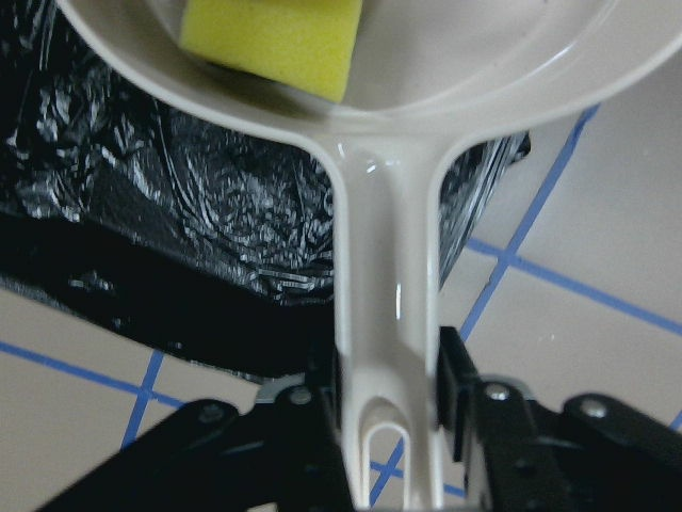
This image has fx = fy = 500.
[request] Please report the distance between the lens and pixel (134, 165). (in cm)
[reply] Around 34.0 centimetres
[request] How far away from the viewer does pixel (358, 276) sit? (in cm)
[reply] Around 14.7 centimetres
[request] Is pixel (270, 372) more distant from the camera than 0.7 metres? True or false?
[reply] False
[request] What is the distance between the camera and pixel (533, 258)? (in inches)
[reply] Around 15.8 inches
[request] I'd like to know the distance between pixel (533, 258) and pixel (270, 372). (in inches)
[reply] Around 9.0 inches
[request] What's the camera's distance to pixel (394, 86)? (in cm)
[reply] Around 19.9 centimetres
